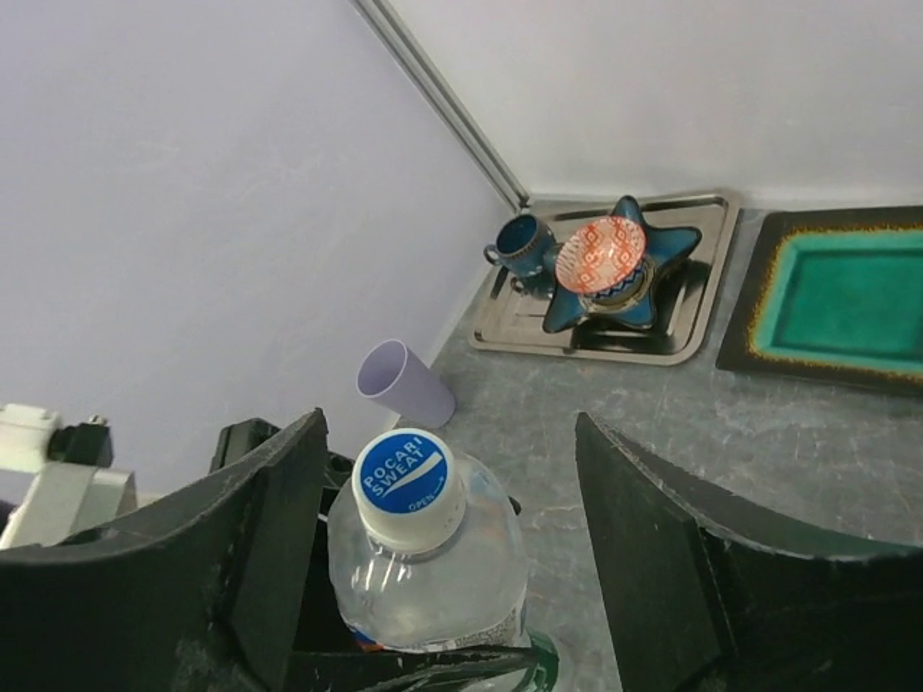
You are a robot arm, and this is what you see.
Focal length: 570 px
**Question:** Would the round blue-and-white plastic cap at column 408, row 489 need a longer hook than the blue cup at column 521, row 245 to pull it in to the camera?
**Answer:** No.

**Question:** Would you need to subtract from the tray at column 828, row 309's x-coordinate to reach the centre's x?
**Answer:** Yes.

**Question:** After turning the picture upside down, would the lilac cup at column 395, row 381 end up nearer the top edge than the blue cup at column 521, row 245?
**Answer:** Yes.

